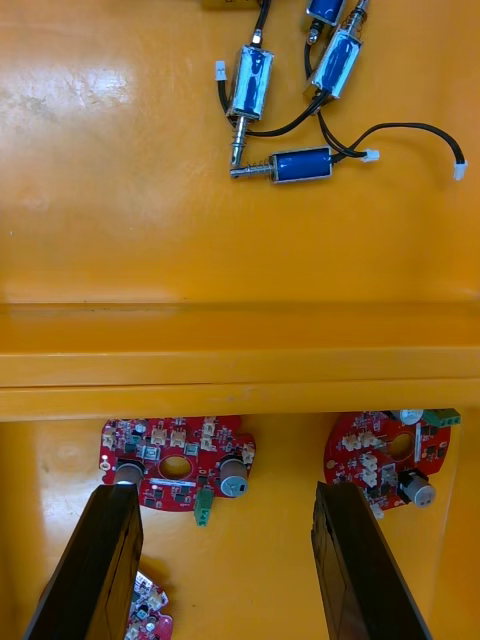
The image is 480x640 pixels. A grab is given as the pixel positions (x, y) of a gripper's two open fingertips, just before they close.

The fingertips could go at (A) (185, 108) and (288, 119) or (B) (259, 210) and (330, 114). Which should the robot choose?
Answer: A

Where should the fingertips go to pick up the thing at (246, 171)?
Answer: [[202, 124], [282, 117]]

